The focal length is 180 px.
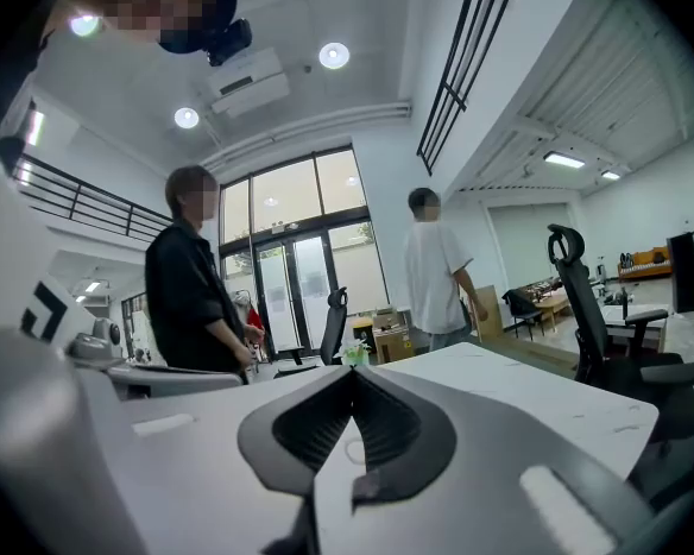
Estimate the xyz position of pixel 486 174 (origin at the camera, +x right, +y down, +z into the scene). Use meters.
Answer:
(2.302, -1.727, 2.268)

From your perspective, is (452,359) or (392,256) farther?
(392,256)

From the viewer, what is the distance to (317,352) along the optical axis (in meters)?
3.24

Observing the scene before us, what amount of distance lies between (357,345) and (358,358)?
0.04 metres

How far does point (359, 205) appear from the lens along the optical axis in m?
3.44

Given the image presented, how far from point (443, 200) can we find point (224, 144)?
501.7 cm

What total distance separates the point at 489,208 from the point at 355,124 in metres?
3.28

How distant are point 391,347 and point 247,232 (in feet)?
11.96

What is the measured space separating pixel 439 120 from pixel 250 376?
515.8 centimetres

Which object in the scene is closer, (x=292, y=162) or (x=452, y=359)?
(x=452, y=359)

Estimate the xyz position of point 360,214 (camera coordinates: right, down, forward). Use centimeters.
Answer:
(26.3, -122.9, 338.0)

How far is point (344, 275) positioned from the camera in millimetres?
3388

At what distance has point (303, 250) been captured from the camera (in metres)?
3.49

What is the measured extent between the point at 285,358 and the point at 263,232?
260.8cm

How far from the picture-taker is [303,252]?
3490 mm

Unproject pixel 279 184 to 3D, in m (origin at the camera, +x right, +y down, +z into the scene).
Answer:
(-1.531, -2.105, 3.695)

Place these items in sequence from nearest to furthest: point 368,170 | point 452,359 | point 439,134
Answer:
point 452,359, point 439,134, point 368,170

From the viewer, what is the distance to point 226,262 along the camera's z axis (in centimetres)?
365.3

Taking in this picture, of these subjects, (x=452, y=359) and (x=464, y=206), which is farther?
(x=464, y=206)

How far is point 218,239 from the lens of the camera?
144.35 inches

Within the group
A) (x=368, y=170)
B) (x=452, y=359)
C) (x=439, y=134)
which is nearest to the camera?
(x=452, y=359)

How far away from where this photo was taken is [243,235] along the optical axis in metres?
3.63

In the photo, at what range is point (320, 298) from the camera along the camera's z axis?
11.033 feet
